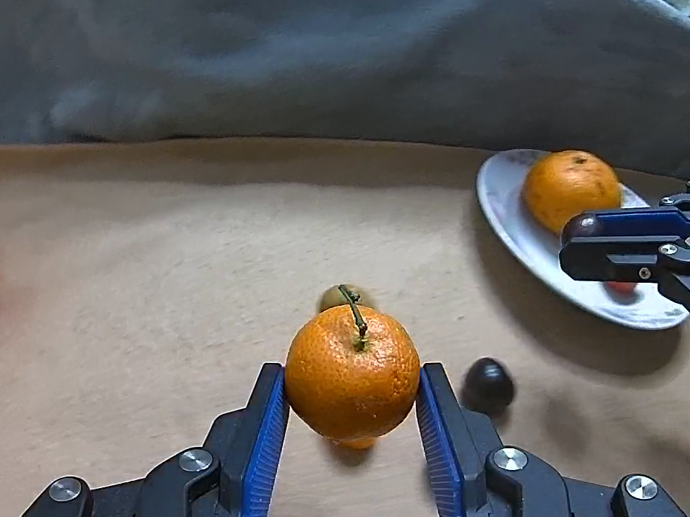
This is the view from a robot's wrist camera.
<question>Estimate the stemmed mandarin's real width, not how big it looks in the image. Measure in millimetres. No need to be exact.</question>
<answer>36 mm</answer>
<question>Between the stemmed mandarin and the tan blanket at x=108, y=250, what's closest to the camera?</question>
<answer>The stemmed mandarin</answer>
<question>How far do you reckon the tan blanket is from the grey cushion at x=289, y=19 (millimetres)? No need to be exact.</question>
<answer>167 mm</answer>
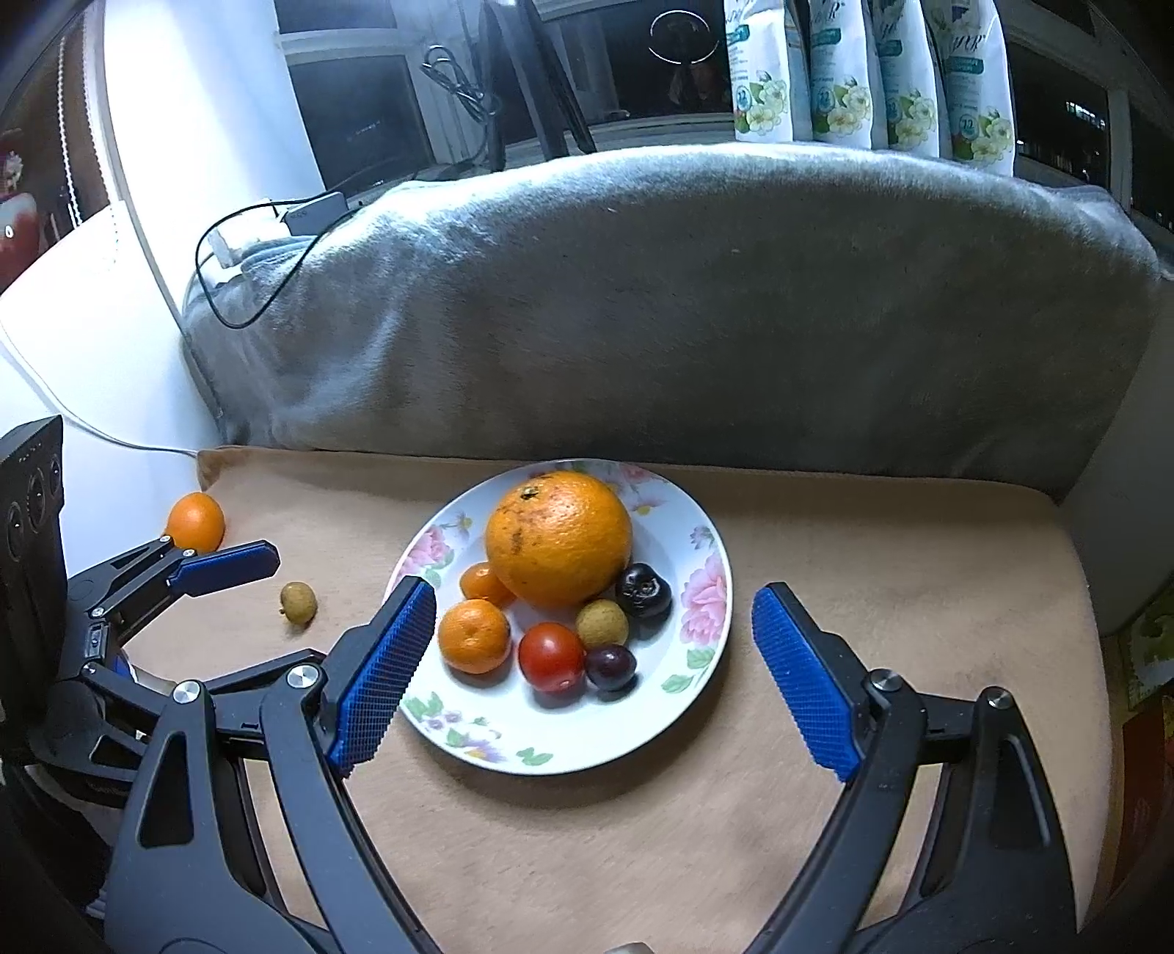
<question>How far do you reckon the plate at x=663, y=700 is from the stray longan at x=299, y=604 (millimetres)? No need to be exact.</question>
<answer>237 mm</answer>
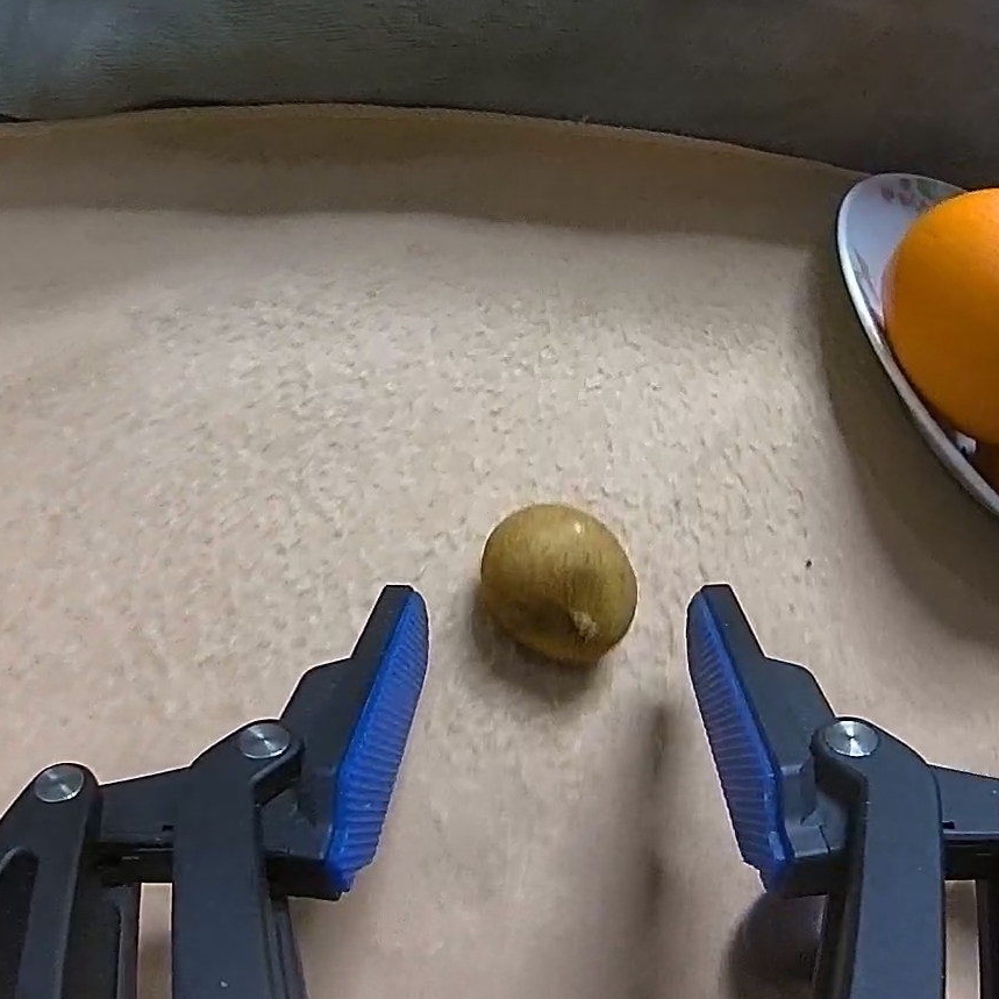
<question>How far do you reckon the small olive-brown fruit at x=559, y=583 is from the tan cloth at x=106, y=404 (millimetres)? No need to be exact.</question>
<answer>103 mm</answer>
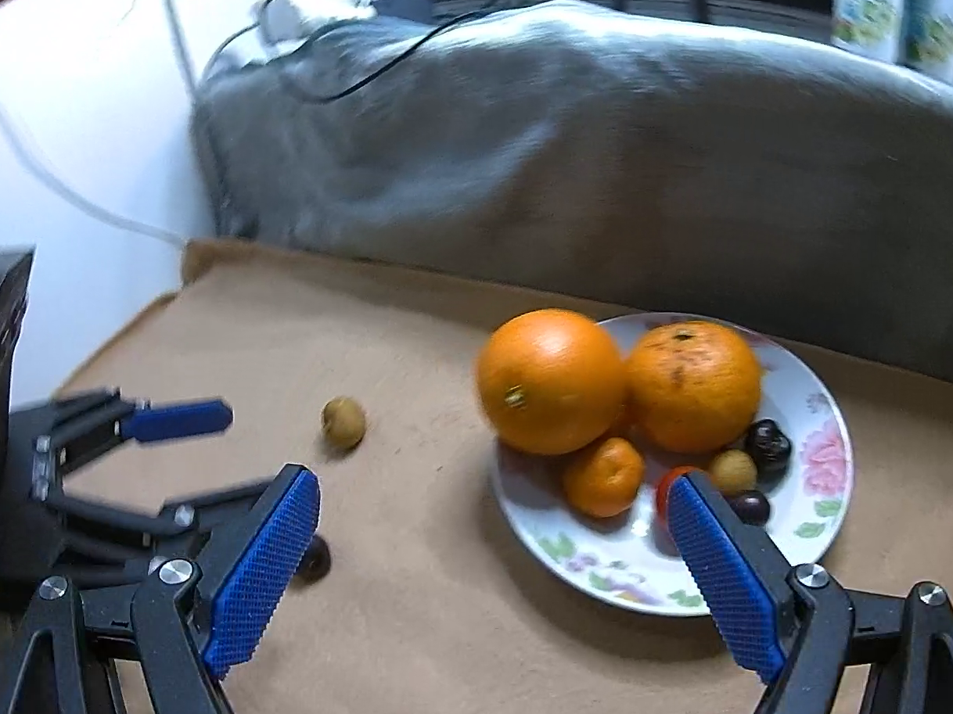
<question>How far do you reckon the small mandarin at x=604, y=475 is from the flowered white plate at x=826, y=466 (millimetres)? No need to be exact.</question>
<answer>112 mm</answer>
